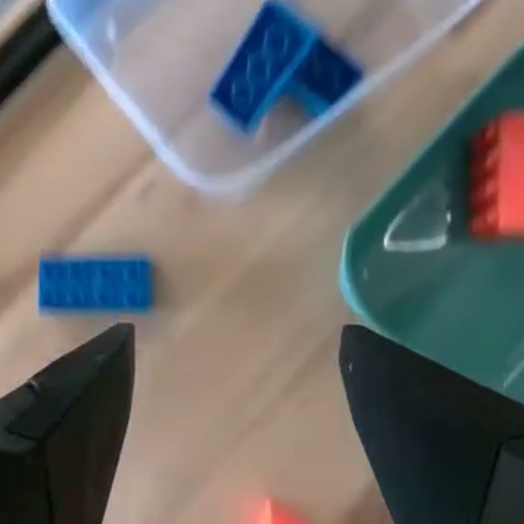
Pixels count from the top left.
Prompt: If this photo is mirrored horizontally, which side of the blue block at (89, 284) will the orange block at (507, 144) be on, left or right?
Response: Left.

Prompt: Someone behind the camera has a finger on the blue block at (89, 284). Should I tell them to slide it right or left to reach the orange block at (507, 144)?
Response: Right.

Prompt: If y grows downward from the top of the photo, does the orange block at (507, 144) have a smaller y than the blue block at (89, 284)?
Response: Yes.

